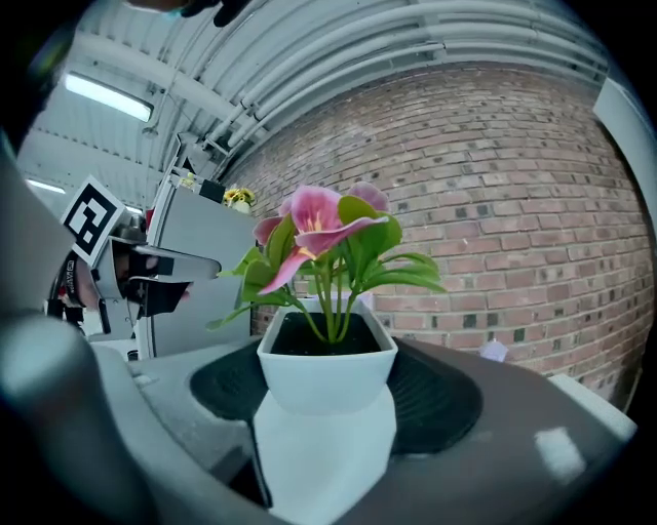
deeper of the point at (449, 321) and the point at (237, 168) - The point at (237, 168)
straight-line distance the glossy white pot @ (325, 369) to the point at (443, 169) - 29 inches
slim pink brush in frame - Nope
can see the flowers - Yep
